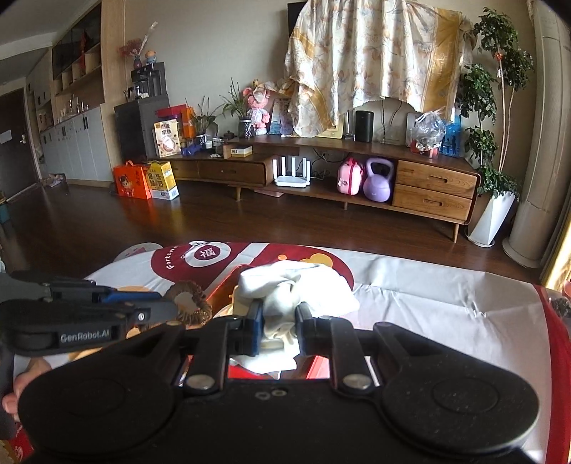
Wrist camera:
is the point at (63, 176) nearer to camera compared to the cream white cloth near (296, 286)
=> nope
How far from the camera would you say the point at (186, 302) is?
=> 0.22 m
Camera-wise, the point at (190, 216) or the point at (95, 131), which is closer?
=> the point at (190, 216)
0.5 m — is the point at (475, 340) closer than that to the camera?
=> yep
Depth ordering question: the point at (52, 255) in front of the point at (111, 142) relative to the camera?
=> yep
